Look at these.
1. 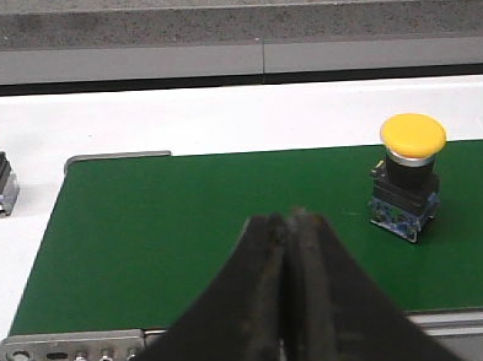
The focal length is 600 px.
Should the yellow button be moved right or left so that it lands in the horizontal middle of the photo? Left
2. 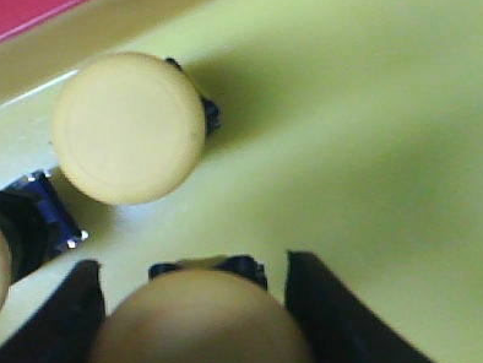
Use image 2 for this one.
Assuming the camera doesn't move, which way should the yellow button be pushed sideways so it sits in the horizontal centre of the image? Right
